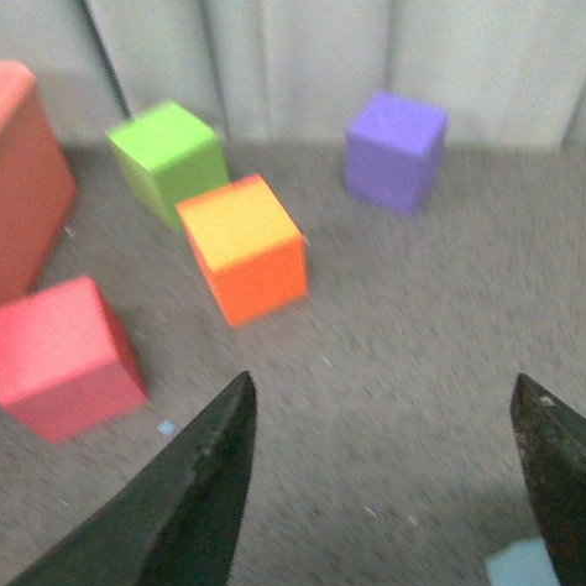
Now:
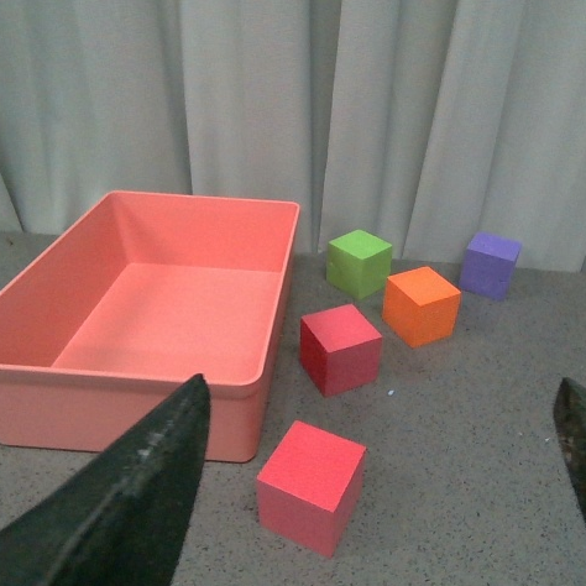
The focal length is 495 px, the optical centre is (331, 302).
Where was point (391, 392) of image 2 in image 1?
[166, 426]
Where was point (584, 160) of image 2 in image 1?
out of view
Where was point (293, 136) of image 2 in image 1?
out of view
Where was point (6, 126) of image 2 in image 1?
out of view
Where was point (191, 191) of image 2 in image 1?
out of view
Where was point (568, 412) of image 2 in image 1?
on the gripper
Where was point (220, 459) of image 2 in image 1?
out of view
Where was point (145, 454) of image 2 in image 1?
on the gripper
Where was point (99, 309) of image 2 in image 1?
out of view
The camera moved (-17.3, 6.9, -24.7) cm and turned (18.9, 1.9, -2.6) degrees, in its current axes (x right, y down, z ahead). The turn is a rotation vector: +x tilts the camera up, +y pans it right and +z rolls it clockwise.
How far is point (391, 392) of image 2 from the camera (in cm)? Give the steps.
Match in image 1: (166, 426)
Lens distortion: small
Without the rotation = (166, 426) rotated by (-18.9, -1.9, 2.6) degrees = (110, 616)
Parallax in x = 110 − 391 = -281 px
Pixels from centre = 110 − 331 = -221 px
Depth = (focal length × move right − pixels from centre × move ahead) ÷ parallax = (495 × (-17.3) − (-221) × (-24.7)) ÷ (-281) = (-8563.5 − 5458.7) ÷ (-281) = -14022.2 ÷ (-281) = 49.9 cm
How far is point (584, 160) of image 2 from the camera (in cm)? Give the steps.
Match in image 1: out of view, so can't triangulate
Estimated depth ≈ 63.1 cm
